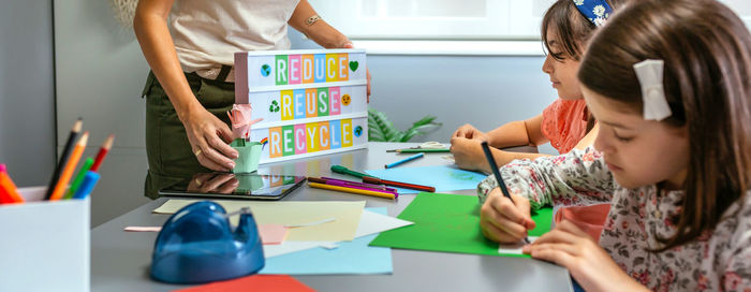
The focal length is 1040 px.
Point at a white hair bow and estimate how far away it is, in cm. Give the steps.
Location: (652, 89)
Endpoints: (646, 60), (658, 120)
Size in the image = √((658 − 646)² + (120 − 60)²) = 61 px
Actual size ≈ 7.0 cm
Depth = focal length × actual size ÷ size in the image = 1040 × 7.0 ÷ 61 = 119.3 cm
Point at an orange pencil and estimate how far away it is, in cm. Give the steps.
Location: (70, 168)
Endpoints: (54, 199), (87, 132)
Size in the image = √((87 − 54)² + (199 − 132)²) = 75 px
Actual size ≈ 7.6 cm
Depth = focal length × actual size ÷ size in the image = 1040 × 7.6 ÷ 75 = 105.4 cm
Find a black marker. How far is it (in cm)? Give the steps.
Location: (497, 174)
Endpoints: (483, 141), (528, 243)
Size in the image = √((528 − 483)² + (243 − 141)²) = 111 px
Actual size ≈ 14.9 cm
Depth = focal length × actual size ÷ size in the image = 1040 × 14.9 ÷ 111 = 139.6 cm
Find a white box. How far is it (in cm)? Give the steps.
Location: (305, 101)
Endpoints: (235, 88), (367, 112)
Size in the image = √((367 − 235)² + (112 − 88)²) = 134 px
Actual size ≈ 25.3 cm
Depth = focal length × actual size ÷ size in the image = 1040 × 25.3 ÷ 134 = 196.4 cm
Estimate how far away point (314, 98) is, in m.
1.98
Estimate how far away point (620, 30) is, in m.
1.27
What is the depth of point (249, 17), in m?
2.02
